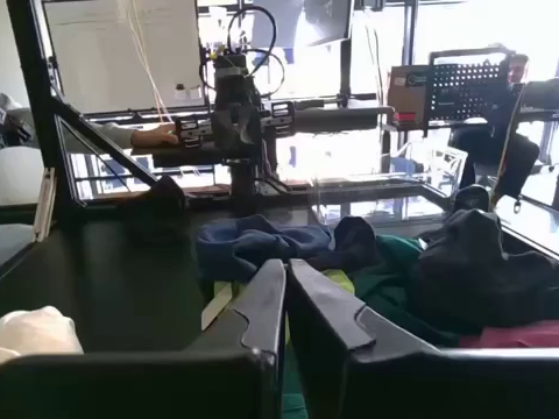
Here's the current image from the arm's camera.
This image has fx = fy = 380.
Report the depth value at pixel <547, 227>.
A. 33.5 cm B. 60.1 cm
B. 60.1 cm
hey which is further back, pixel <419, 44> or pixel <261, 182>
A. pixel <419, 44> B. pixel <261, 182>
A. pixel <419, 44>
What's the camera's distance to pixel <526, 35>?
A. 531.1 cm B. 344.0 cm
B. 344.0 cm
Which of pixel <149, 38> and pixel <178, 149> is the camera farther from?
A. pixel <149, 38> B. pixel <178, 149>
A. pixel <149, 38>
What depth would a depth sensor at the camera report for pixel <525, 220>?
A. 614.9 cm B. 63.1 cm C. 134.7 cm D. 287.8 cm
B. 63.1 cm
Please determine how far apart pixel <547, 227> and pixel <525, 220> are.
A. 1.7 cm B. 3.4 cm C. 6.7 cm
B. 3.4 cm
